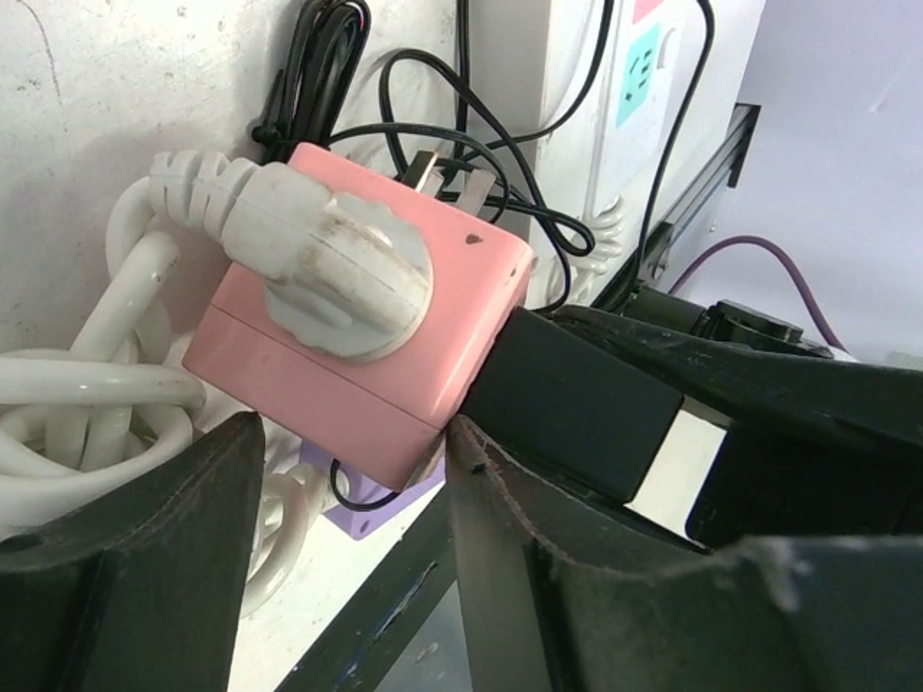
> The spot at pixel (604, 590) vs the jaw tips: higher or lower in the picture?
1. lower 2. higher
1.
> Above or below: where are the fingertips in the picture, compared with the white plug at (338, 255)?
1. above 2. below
2.
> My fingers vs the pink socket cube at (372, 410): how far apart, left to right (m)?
0.005m to the right
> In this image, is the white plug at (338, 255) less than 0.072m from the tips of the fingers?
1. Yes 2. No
1.
